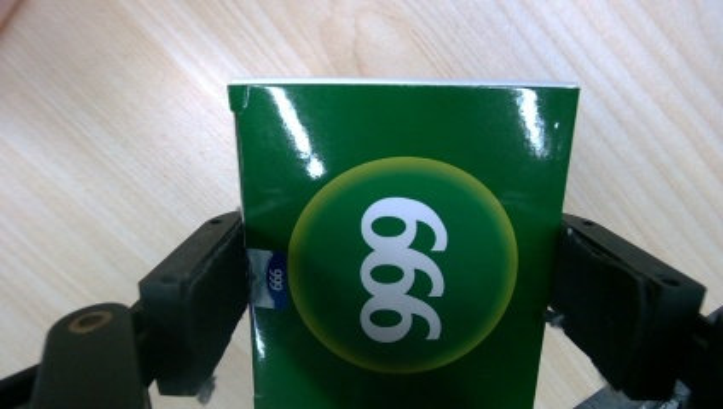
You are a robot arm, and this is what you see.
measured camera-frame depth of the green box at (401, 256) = 8.3 cm
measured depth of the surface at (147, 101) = 15.8 cm
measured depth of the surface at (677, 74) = 15.2 cm
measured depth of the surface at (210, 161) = 16.4 cm
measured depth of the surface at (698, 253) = 17.1 cm
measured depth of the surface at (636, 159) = 16.1 cm
